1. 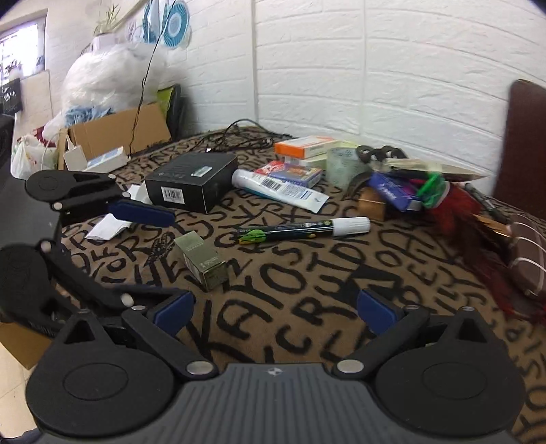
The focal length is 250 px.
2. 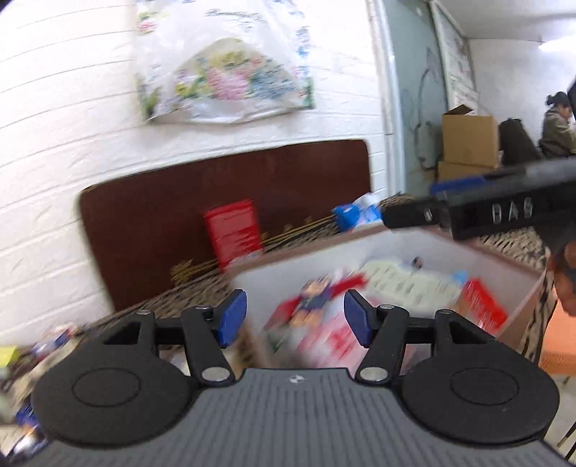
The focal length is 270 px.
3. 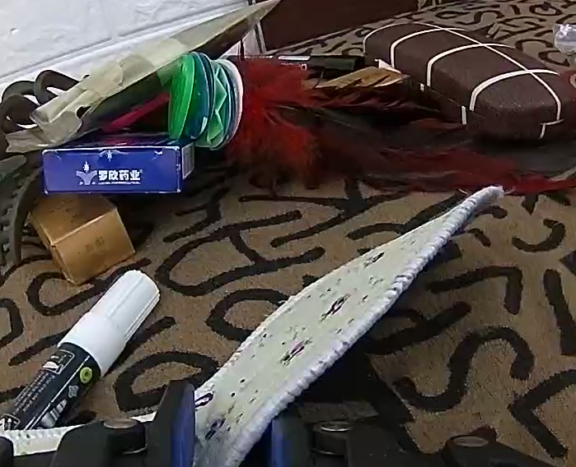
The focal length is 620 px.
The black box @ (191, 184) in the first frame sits 275 millimeters from the camera.
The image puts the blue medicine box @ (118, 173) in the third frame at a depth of 208 millimeters.
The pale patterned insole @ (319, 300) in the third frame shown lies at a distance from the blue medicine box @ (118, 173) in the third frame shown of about 94 millimeters.
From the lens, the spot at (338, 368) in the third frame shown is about 165 millimeters away.
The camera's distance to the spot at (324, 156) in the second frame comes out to 680 millimeters.
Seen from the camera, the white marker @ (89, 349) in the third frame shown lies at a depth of 172 millimeters.
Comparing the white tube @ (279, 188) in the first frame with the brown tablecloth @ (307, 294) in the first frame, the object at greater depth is the white tube.
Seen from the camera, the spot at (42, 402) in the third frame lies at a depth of 154 millimeters.
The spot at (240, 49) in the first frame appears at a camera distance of 562 millimeters.
